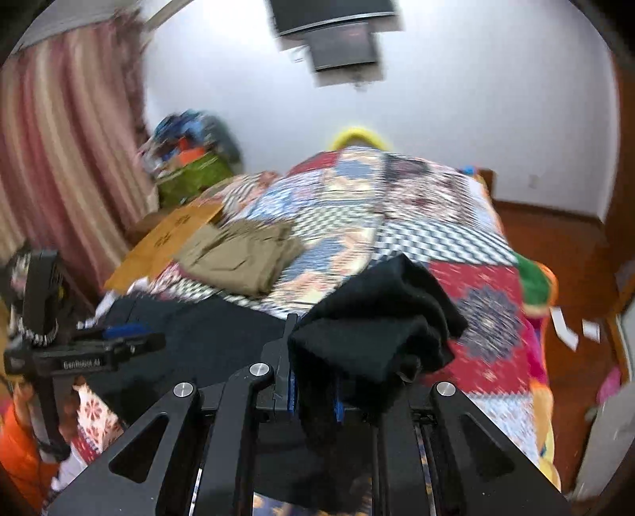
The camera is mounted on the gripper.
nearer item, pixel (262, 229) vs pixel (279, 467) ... pixel (279, 467)
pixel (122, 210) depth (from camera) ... 1376 mm
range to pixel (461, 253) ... 354 mm
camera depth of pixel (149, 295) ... 448 mm
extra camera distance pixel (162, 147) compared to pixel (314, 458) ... 1322 mm
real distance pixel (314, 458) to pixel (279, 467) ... 33 mm
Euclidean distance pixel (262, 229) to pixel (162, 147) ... 1594 mm
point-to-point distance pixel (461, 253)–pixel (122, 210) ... 1946 mm
